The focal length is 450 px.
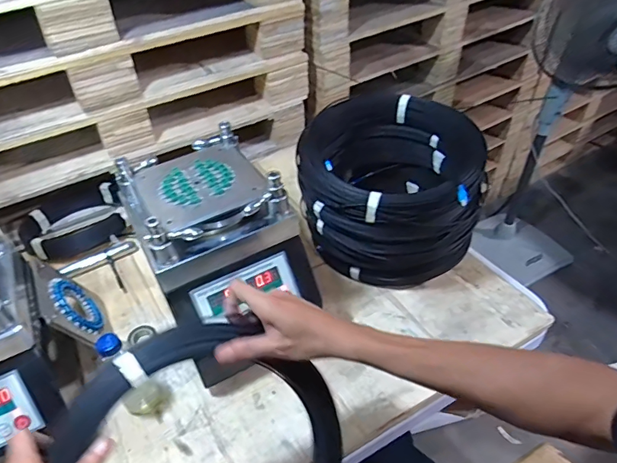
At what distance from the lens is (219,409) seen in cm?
68.3

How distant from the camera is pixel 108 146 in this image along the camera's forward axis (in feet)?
3.586

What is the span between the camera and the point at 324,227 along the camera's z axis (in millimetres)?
804

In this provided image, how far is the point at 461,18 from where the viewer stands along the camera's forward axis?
146.5cm

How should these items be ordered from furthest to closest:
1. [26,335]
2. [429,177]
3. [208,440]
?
1. [429,177]
2. [208,440]
3. [26,335]

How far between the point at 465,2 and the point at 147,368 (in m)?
1.447

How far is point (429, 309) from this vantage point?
32.18 inches

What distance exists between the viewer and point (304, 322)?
1.484 ft

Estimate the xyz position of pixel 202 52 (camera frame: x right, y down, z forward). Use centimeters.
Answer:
(-28.9, -47.9, 124.3)

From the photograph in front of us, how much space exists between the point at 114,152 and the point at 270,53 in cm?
46.9

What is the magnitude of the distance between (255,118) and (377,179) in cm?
41.6

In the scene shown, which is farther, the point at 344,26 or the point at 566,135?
the point at 566,135

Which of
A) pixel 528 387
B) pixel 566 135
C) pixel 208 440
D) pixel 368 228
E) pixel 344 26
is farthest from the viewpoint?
pixel 566 135

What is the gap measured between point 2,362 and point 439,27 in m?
1.425

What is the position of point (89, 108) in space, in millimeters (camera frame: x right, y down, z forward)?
(-502, -279, 1021)

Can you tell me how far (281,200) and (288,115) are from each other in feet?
2.330

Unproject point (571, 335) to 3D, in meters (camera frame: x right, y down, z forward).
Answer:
(0.929, 0.375, 1.645)

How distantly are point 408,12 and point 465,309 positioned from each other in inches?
37.37

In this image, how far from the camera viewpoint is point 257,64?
1164 millimetres

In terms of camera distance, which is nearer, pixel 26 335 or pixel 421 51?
pixel 26 335

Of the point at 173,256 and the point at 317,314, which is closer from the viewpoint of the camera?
the point at 317,314

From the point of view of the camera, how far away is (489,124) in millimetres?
1900

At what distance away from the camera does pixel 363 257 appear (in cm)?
79.7
